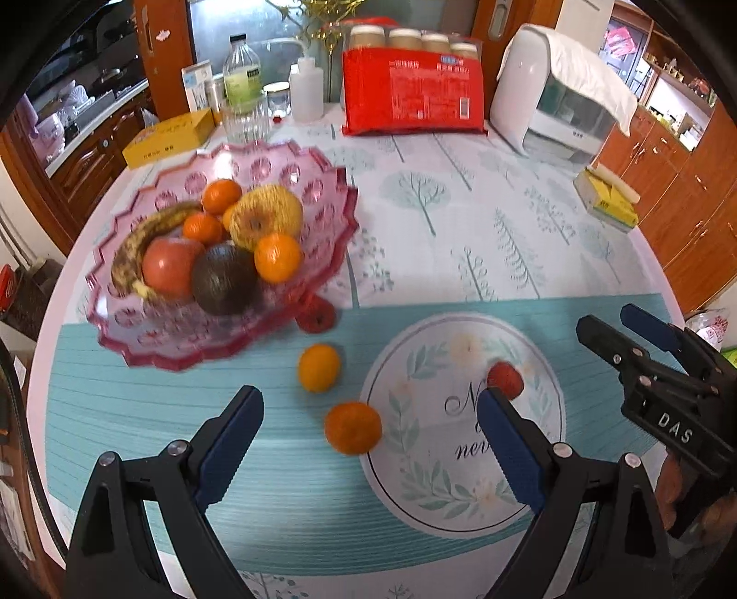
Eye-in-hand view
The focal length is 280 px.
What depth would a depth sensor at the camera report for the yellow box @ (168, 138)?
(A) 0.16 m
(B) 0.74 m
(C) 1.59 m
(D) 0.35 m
(D) 0.35 m
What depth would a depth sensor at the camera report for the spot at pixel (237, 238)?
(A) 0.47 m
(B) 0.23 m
(B) 0.23 m
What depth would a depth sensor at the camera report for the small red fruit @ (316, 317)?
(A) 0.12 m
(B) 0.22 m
(B) 0.22 m
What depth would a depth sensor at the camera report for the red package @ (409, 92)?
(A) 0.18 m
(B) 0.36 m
(B) 0.36 m
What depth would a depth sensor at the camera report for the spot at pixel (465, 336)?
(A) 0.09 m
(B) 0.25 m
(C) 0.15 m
(B) 0.25 m
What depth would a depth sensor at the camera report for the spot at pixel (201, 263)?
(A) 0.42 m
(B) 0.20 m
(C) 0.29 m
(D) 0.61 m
(B) 0.20 m
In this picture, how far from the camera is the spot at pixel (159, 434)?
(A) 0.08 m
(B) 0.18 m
(B) 0.18 m
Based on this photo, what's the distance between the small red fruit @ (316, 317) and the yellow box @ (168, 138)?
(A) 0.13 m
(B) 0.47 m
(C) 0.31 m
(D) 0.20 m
(B) 0.47 m
